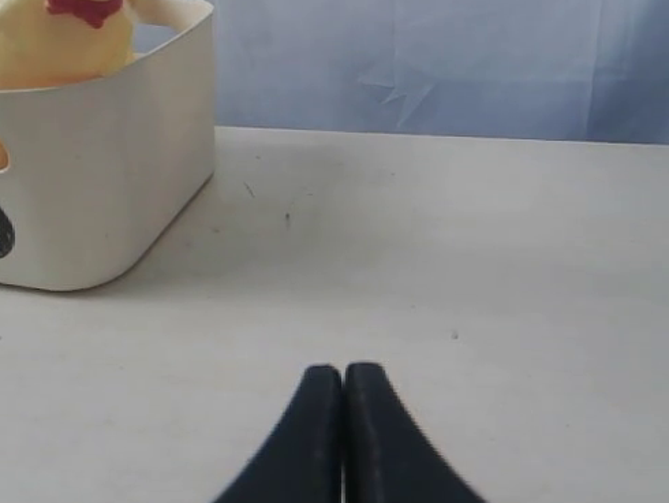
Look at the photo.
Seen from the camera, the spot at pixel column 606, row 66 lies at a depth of 29.4 in.
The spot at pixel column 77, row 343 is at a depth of 16.3 in.
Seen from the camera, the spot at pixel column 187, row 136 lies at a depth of 20.4 in.
